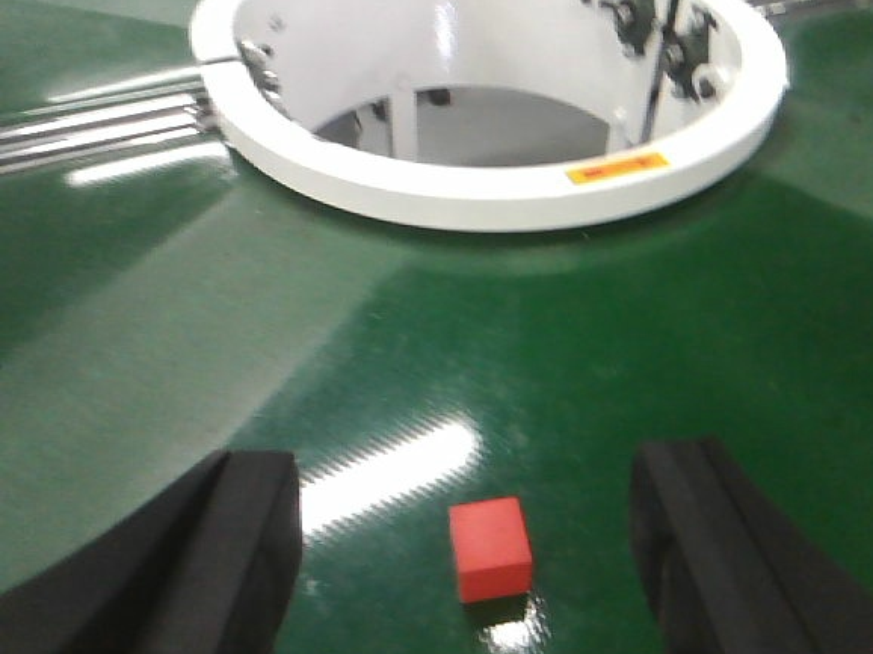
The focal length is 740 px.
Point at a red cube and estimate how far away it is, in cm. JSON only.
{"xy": [488, 530], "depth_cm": 36.7}
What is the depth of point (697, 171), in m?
0.598
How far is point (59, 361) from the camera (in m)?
0.495
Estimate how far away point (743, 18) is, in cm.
78.4
